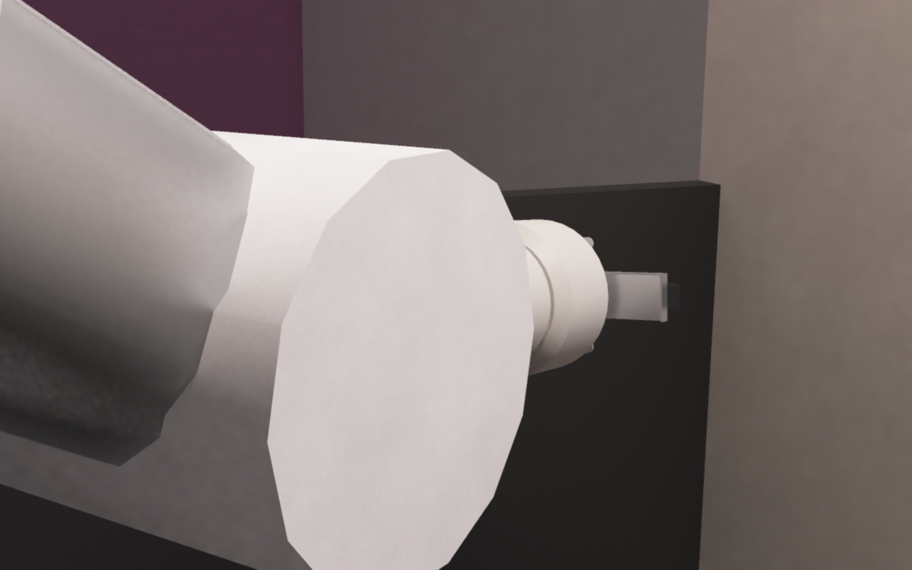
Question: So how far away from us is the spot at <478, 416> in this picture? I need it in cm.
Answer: 31.4 centimetres.

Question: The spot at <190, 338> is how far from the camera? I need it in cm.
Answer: 25.2 centimetres.

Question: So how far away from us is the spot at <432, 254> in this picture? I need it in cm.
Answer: 28.7 centimetres.

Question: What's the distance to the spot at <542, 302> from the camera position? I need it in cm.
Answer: 41.2 centimetres.

